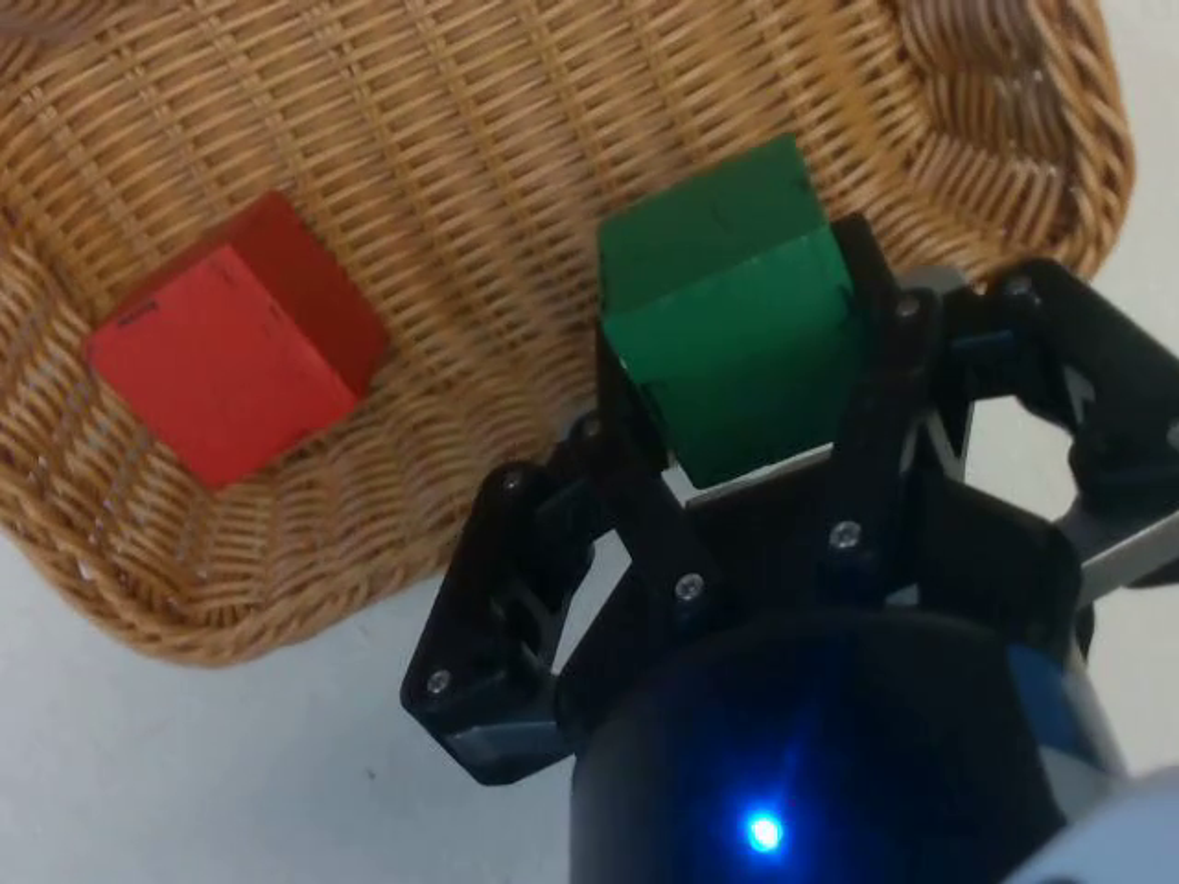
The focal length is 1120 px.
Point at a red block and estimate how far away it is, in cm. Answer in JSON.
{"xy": [244, 348], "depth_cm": 27.3}
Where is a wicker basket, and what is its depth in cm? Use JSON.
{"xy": [455, 139], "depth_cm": 30.7}
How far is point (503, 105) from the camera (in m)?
0.30
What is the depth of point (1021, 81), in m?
0.27
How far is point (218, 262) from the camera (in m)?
0.26
